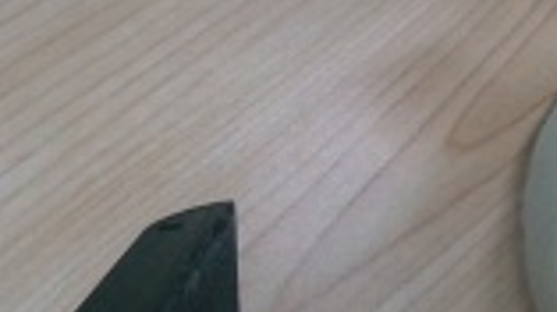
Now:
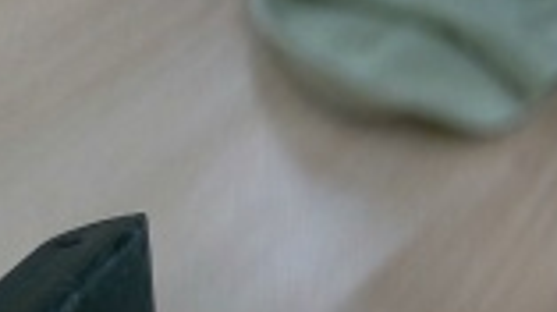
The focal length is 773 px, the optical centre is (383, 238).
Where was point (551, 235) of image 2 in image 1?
[551, 21]
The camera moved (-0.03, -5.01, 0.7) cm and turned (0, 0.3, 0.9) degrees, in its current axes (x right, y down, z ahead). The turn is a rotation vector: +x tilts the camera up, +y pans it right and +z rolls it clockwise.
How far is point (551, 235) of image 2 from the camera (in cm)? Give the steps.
Same point in image 1: (551, 21)
Lens distortion: small
Corrected for the turn = (551, 21) rotated by (0, -0.3, -0.9) degrees = (543, 19)
Disparity in y = 19 − 235 = -216 px
Pixels from centre = 19 − 238 = -219 px
Depth = (focal length × move down − pixels from centre × move ahead) / disparity = (773 × (-5.01) − (-219) × 0.7) / (-216) = (-3872.73 − (-153.3)) / (-216) = -3719.43 / (-216) = 17.2 cm
